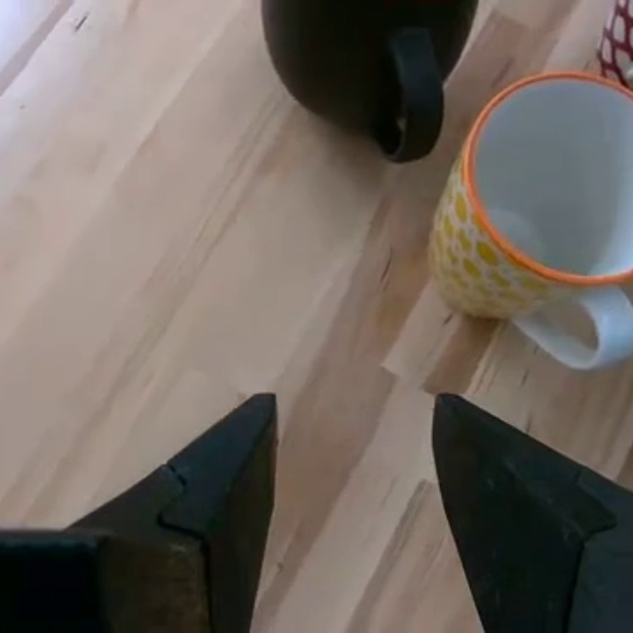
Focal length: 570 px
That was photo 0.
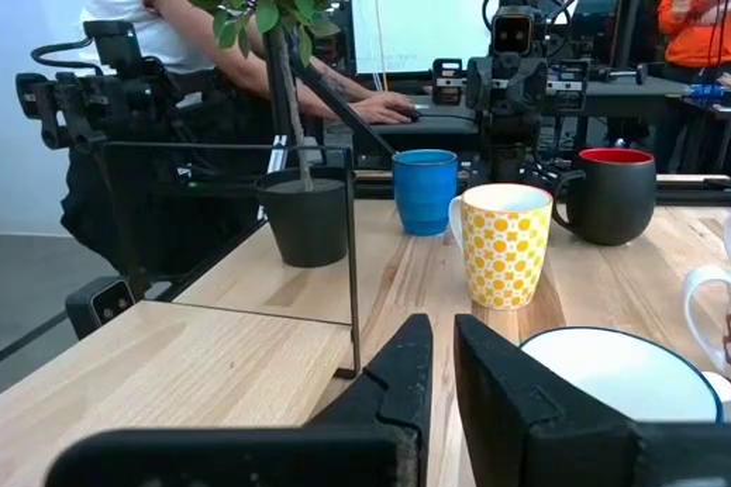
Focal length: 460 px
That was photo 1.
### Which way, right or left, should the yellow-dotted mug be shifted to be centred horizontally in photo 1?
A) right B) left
B

